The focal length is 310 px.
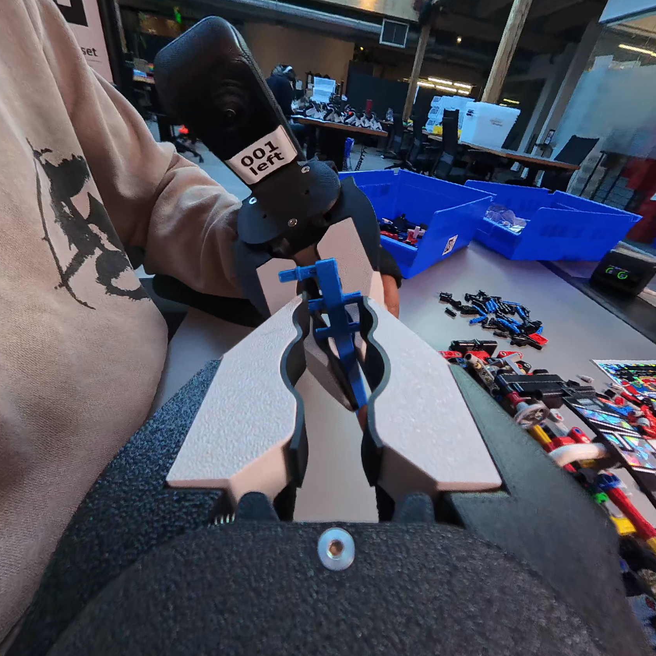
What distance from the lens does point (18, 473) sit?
0.15 metres

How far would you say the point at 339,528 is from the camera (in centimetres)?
5.2

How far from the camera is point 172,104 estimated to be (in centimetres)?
14.5

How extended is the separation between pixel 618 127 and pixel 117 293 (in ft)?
19.79

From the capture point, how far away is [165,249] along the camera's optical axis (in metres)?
0.34

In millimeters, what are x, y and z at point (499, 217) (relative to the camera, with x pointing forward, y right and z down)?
(686, 383, -248)

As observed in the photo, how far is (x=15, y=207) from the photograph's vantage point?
179 millimetres

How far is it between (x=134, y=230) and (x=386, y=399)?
36.5 cm

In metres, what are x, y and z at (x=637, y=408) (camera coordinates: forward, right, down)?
(0.281, 0.288, 0.074)

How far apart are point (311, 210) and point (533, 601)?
0.18m

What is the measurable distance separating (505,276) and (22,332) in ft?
1.93

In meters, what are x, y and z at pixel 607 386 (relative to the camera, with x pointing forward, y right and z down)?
(0.310, 0.286, 0.059)

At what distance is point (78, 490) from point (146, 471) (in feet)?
0.46

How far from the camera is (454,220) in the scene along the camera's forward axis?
0.47m

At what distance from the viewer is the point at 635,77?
3.81 metres

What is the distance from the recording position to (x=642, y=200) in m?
3.87

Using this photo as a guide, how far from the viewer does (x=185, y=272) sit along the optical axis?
0.34m

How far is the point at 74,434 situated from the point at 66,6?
0.65 meters
